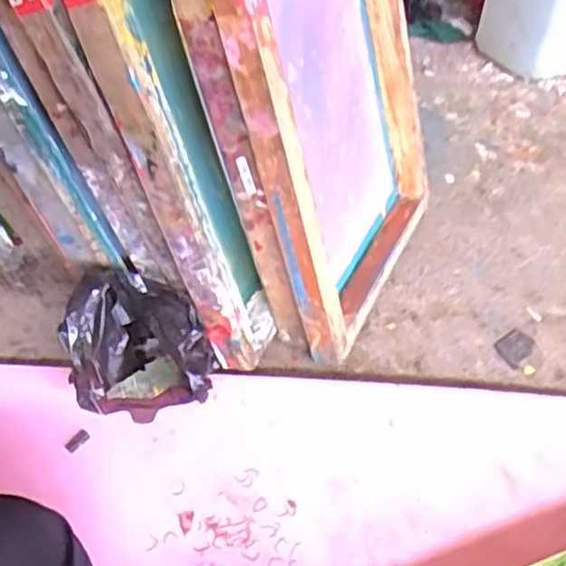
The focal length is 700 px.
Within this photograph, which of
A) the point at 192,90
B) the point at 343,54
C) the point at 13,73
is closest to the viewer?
the point at 13,73

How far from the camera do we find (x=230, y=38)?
597 mm

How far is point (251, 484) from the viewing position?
0.679 m

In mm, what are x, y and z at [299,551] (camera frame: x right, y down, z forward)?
(15, 250, 635)

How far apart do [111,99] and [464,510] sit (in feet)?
1.646

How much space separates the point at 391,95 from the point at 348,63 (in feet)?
0.371

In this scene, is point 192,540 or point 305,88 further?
point 305,88

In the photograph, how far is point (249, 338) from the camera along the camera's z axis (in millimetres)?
765

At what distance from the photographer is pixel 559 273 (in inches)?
37.01

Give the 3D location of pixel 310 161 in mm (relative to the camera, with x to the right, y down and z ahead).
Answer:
(29, -132, 771)

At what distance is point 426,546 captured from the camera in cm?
64.4

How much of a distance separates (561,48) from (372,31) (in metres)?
0.541

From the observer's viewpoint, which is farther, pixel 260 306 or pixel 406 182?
pixel 406 182

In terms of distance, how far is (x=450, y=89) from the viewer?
1.256 m

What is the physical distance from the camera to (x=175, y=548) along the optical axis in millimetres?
629

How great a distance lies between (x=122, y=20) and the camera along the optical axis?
0.563m

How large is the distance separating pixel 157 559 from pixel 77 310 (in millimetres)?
239

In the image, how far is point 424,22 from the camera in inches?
53.60

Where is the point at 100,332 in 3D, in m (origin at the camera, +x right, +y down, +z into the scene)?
(-0.174, 0.048, 0.655)

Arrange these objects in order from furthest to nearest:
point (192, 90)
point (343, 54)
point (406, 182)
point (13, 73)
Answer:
point (406, 182) > point (343, 54) > point (192, 90) > point (13, 73)

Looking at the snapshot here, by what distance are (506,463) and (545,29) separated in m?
0.812

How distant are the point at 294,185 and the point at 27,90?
261mm
